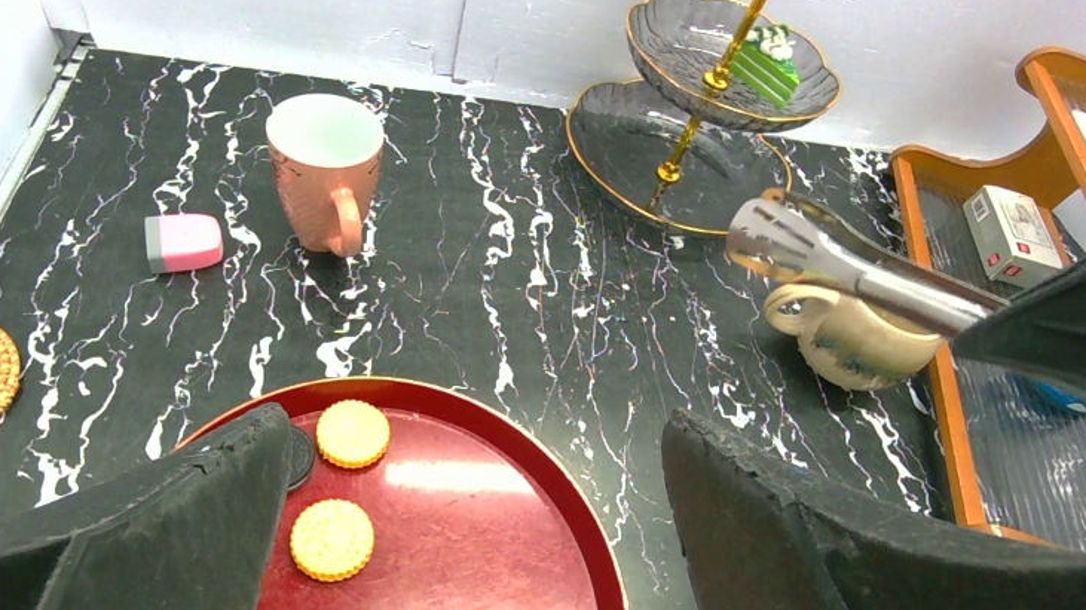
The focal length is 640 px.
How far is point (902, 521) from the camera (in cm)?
8.1
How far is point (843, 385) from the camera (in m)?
0.526
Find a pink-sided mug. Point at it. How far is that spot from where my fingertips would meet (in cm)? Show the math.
Where the fingertips would meet: at (474, 421), depth ≈ 14.9 cm
Pink-sided mug: at (323, 166), depth ≈ 43.5 cm
Forward = object depth - fingertip depth = 43.5 - 14.9 = 28.6 cm
Right of the fingertips ≈ -10.7 cm
Down from the fingertips ≈ -13.8 cm
Straight-line distance = sqrt(forward^2 + right^2 + down^2) = sqrt(28.6^2 + (-10.7)^2 + (-13.8)^2) = 33.5 cm
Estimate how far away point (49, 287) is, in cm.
45.7
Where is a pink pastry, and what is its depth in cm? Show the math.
Location: (181, 242)
Opposite edges: (181, 213), (186, 271)
Span in the image = sqrt((186 - 181)^2 + (271 - 213)^2) = 58 px
True span ≈ 4.5 cm
Depth = focal length * true span / span in the image = 640 * 4.5 / 58 = 49.7 cm
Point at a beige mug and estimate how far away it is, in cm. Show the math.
Location: (854, 339)
Opposite edges: (764, 305), (916, 373)
Span in the image = sqrt((916 - 764)^2 + (373 - 305)^2) = 167 px
True span ≈ 12.4 cm
Depth = focal length * true span / span in the image = 640 * 12.4 / 167 = 47.5 cm
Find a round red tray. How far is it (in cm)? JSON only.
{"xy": [565, 487], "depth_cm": 42.1}
